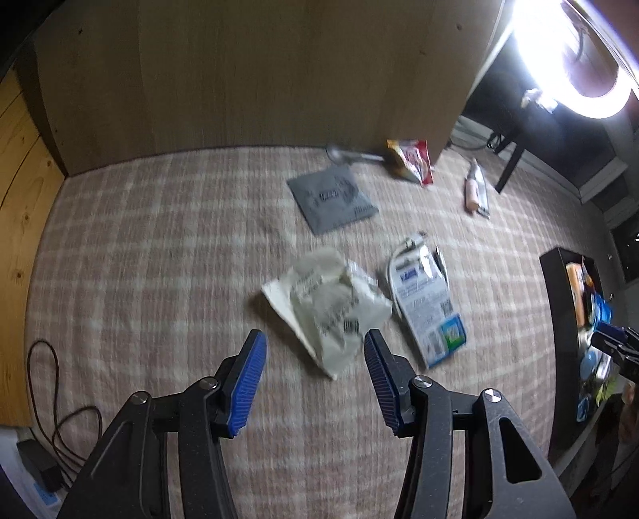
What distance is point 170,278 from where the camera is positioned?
0.184 meters

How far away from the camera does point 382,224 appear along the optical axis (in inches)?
9.56

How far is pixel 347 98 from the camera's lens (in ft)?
0.714

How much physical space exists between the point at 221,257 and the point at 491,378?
30.1 centimetres

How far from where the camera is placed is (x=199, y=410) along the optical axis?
0.060 m

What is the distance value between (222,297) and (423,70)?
1.003 feet

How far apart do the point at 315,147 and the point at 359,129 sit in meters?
0.057

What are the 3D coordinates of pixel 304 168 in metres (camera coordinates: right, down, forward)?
(-0.015, -0.109, 0.252)

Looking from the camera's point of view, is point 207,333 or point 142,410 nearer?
point 142,410

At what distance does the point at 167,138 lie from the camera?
21.7 centimetres

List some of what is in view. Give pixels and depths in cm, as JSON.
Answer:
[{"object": "grey pouch", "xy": [331, 199], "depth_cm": 23.8}, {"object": "checked tablecloth", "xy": [159, 247], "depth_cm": 19.1}, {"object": "spoon", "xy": [347, 153], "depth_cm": 27.2}, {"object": "pink tube", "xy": [473, 187], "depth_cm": 29.0}, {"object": "blue-and-white blister pack", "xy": [429, 307], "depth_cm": 20.3}, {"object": "red snack bag", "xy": [411, 161], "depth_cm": 27.5}]

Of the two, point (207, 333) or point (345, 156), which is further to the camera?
point (345, 156)

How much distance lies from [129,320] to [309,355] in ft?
0.517

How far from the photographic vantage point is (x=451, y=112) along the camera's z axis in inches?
9.04

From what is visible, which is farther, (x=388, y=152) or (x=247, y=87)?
(x=388, y=152)

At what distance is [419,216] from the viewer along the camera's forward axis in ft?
0.850

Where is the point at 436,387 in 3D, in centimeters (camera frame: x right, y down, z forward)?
(4.2, 4.2, 7.2)

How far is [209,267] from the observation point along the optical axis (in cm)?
19.4
